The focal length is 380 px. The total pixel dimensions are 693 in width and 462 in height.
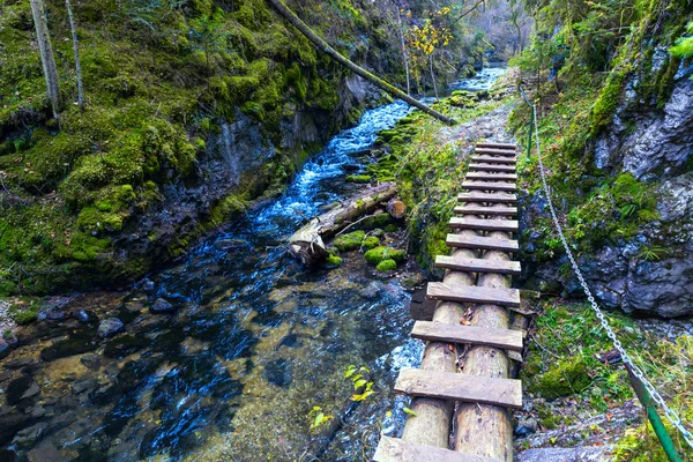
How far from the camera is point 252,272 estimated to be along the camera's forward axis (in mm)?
8203

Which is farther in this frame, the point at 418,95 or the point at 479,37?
the point at 479,37

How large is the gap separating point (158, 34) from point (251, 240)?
5.81m

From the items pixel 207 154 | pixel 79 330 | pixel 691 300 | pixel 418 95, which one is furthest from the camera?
pixel 418 95

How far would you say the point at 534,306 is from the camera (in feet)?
17.5

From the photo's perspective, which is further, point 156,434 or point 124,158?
point 124,158

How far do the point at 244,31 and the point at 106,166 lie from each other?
6.54 meters

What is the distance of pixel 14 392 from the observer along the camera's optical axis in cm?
515

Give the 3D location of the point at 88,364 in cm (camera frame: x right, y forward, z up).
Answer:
(-381, 568, -197)

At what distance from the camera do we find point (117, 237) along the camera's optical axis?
289 inches

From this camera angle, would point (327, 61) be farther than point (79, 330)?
Yes

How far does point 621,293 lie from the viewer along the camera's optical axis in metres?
4.64

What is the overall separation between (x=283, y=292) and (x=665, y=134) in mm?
6253

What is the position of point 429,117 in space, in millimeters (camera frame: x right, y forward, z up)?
(3440, 16031, 4739)

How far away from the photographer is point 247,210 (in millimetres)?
10586

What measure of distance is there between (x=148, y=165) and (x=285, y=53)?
6.90 m

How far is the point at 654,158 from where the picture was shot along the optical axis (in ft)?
15.0

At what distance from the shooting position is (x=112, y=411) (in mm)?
4988

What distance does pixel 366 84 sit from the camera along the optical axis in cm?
2233

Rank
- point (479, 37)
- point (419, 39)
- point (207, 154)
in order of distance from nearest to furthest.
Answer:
point (207, 154)
point (419, 39)
point (479, 37)

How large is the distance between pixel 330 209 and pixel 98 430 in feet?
22.5

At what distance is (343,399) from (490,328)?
7.85 feet

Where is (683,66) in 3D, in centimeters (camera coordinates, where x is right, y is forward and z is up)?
(370, 423, 181)
